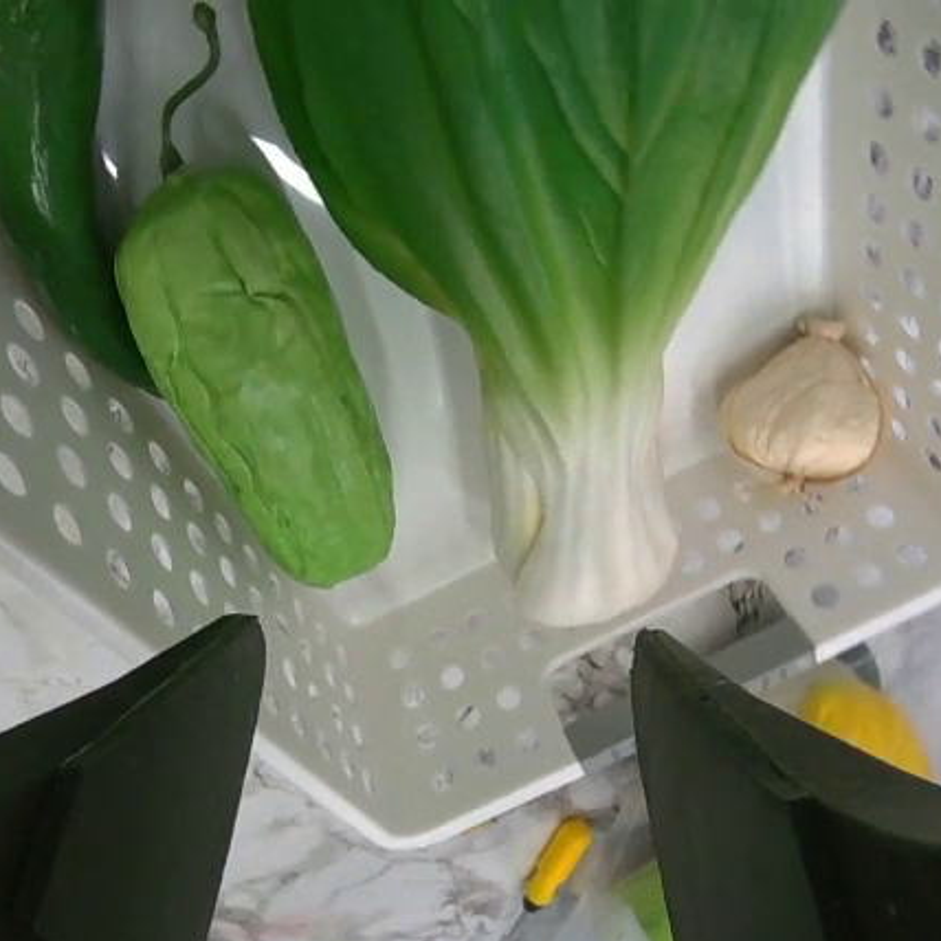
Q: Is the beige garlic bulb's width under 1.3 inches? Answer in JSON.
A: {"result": false}
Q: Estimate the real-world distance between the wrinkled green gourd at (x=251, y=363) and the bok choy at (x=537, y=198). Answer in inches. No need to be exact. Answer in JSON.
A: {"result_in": 3}
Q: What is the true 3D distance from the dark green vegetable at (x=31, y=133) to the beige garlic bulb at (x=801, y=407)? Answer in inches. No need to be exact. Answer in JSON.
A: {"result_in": 8}
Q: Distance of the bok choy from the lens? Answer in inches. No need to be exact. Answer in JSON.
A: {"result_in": 6}
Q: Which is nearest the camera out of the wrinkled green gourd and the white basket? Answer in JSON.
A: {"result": "wrinkled green gourd"}
